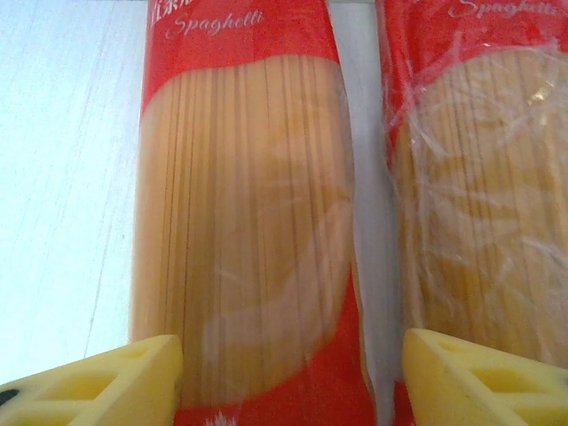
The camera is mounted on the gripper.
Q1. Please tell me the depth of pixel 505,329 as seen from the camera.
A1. about 0.099 meters

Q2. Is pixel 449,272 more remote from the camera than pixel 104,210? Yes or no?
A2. no

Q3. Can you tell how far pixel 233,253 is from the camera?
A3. about 0.105 meters

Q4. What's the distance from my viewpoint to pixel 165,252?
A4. about 0.108 meters

